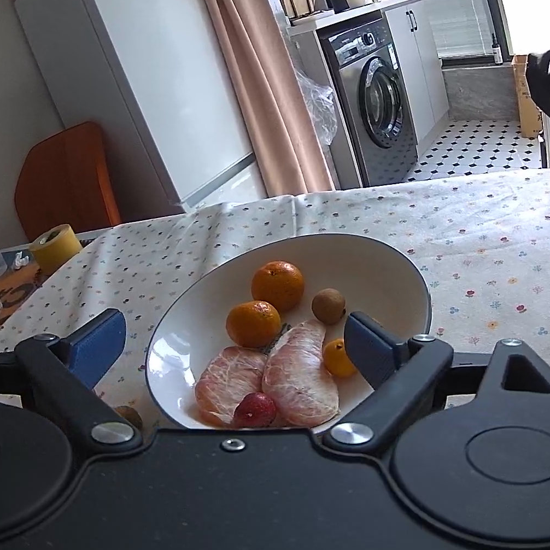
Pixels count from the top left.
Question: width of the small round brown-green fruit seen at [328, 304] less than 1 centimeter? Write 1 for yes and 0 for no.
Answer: 0

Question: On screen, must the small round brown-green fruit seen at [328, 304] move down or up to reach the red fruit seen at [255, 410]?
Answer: Down

